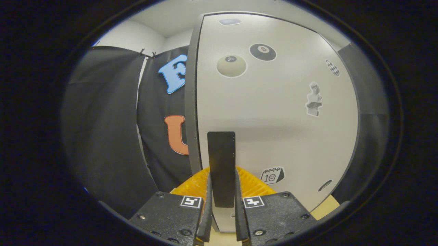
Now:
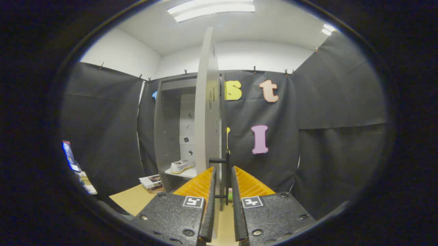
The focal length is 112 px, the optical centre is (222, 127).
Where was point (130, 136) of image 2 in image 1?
[129, 131]
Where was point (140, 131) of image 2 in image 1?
[140, 123]
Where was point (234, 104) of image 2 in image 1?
hidden
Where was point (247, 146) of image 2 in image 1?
hidden
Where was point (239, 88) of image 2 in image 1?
hidden
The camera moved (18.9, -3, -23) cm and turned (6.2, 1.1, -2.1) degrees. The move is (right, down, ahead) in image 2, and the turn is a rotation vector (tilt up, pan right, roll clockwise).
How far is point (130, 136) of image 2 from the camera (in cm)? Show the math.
Same point in image 1: (129, 131)
Lens distortion: too large to triangulate
Depth by eye ≈ 101.2 cm
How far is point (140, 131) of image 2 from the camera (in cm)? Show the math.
Same point in image 1: (140, 123)
Lens distortion: too large to triangulate
Depth by eye ≈ 112.7 cm
